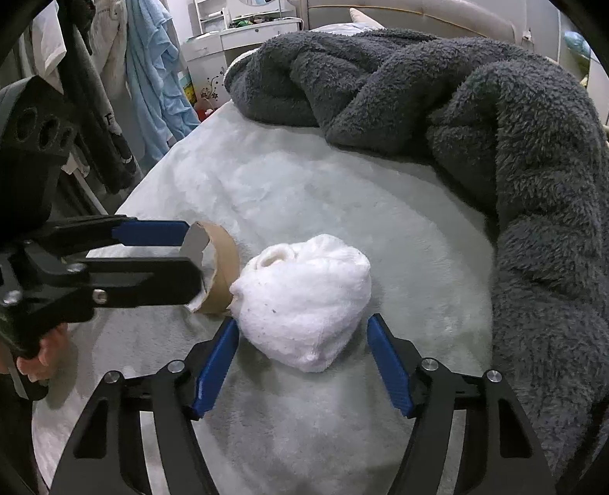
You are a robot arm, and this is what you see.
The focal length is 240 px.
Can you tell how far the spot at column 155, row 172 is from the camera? Roughly 27.2 cm
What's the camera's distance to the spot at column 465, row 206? Roughly 18.2 cm
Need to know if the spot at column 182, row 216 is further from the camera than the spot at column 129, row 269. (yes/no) Yes
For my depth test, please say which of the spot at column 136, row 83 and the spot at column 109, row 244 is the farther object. The spot at column 136, row 83
